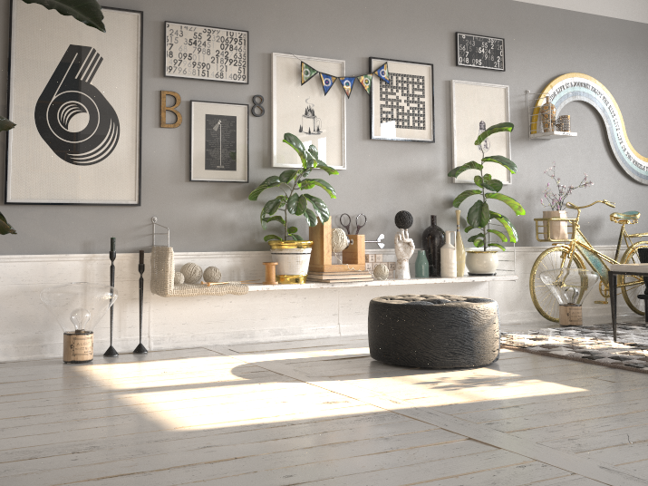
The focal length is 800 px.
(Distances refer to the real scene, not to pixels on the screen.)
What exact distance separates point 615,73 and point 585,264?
68.3 inches

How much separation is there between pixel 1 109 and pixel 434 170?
10.4 ft

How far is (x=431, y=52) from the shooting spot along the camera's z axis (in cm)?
611

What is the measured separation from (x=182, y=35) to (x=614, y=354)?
3.24m

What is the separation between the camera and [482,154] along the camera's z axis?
20.8 ft

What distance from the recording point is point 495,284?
6.43 metres

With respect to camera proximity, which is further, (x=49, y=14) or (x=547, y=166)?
(x=547, y=166)

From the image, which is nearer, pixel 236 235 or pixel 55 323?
pixel 55 323

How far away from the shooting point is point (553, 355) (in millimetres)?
4759

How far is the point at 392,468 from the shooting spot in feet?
8.40

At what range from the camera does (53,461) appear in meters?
2.60

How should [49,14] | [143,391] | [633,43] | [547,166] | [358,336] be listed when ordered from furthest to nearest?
[633,43], [547,166], [358,336], [49,14], [143,391]

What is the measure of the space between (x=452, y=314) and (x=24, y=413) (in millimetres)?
2155

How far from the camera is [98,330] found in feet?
15.9

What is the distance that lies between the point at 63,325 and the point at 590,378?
2.77 m

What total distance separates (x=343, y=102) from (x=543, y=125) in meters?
1.88

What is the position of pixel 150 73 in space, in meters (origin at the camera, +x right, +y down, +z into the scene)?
(-1.10, -1.07, 4.99)

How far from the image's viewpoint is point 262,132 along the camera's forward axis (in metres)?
5.39

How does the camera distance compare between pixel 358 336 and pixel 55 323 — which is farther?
pixel 358 336

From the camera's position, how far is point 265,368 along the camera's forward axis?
4337mm

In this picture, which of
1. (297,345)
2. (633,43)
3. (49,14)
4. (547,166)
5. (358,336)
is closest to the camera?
(49,14)

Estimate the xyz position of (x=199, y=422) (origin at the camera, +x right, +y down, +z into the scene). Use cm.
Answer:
(-48, 68, 314)

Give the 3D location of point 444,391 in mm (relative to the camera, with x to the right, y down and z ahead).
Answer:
(544, 665, 3758)
